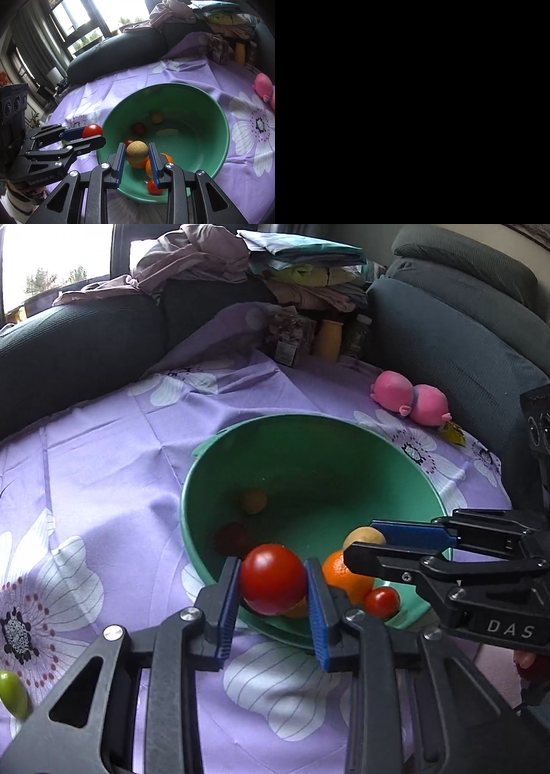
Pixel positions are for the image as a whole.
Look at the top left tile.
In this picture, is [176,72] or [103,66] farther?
[103,66]

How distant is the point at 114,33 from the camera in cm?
95.8

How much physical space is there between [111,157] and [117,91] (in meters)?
0.343

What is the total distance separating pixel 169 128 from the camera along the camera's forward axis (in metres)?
0.218

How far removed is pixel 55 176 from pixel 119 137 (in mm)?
158

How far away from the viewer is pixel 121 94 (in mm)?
372

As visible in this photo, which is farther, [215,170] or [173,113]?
[173,113]

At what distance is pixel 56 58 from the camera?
0.898 metres

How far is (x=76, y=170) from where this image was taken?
2.60 inches

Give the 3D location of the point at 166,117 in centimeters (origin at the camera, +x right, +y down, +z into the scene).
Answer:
(6.7, -0.1, 23.2)

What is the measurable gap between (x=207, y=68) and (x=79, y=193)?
16.75 inches

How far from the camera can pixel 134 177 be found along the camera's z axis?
169 millimetres

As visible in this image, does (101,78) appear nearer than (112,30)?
Yes

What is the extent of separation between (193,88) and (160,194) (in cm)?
17.8

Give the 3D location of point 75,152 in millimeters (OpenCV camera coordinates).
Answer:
(-68, 37, 98)

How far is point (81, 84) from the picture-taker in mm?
668

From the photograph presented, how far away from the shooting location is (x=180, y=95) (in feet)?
0.633
